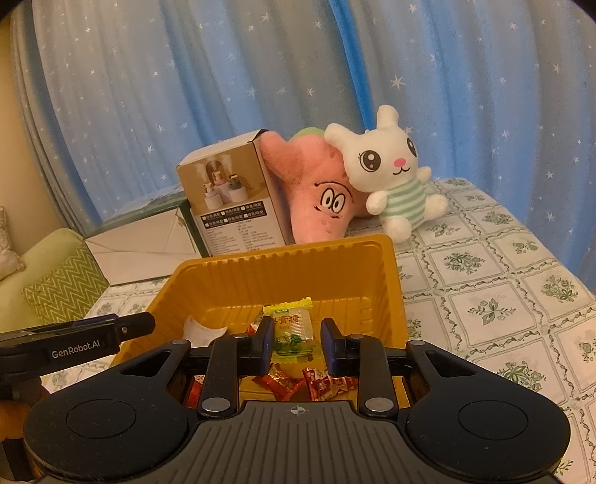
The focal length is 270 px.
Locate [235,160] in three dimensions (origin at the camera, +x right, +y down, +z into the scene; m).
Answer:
(-0.090, -0.141, 0.381)

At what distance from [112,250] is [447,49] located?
0.801m

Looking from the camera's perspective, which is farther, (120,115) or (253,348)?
(120,115)

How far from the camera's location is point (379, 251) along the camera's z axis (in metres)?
0.276

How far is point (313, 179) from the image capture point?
404mm

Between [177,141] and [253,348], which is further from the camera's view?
[177,141]

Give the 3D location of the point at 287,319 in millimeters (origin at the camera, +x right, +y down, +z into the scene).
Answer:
(-6, 34, 149)

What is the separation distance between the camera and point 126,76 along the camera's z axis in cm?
59.9

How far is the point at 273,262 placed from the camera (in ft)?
1.047

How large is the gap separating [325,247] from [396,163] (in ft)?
0.531

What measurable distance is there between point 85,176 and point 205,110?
0.736 metres

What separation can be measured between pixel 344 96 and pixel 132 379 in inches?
22.52

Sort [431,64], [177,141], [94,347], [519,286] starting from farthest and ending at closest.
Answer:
1. [177,141]
2. [431,64]
3. [519,286]
4. [94,347]

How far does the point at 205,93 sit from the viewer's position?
65.1 cm

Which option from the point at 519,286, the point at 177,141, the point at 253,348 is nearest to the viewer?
the point at 253,348

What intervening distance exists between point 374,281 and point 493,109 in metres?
0.529

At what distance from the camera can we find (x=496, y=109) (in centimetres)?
43.8

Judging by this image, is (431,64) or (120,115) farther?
(120,115)

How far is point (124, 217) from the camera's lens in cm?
46.6

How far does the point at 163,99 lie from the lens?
644mm

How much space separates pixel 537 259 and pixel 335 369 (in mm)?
343

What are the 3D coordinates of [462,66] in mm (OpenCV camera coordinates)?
(356, -412, 416)

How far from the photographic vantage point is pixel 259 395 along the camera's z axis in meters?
0.228
